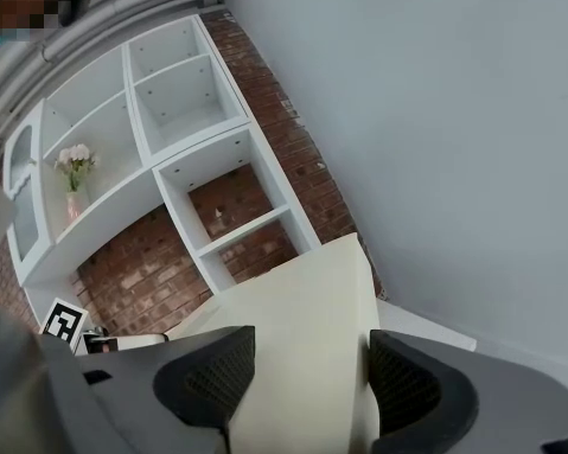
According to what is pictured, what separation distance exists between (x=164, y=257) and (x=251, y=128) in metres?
0.60

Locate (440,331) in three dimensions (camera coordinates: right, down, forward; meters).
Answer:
(0.209, 0.140, 0.162)

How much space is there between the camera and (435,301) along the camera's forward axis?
52.5 cm

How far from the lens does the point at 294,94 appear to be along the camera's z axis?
768 mm

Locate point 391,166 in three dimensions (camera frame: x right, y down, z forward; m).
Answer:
(0.334, -0.199, 0.494)

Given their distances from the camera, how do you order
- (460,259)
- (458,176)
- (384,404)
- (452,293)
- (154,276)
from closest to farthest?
(384,404)
(458,176)
(460,259)
(452,293)
(154,276)

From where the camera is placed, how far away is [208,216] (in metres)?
0.73

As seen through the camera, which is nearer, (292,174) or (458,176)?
(458,176)

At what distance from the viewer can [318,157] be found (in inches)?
32.67

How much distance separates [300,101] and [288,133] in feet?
0.53

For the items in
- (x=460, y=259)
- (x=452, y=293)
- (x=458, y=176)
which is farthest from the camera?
(x=452, y=293)

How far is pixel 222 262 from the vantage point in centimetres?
65.1

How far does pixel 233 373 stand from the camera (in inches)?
2.65

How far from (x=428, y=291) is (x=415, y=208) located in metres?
0.37

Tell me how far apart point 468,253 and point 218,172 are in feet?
2.75

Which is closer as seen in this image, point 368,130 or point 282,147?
point 368,130

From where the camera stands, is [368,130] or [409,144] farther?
[368,130]

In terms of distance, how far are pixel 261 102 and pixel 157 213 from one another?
2.277 ft

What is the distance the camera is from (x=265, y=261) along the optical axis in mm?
751

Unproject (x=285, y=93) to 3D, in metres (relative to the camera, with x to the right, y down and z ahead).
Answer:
(-0.012, -0.694, 0.828)

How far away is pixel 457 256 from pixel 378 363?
1.871 ft

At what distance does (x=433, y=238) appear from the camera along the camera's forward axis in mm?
451

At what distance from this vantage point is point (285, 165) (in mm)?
801
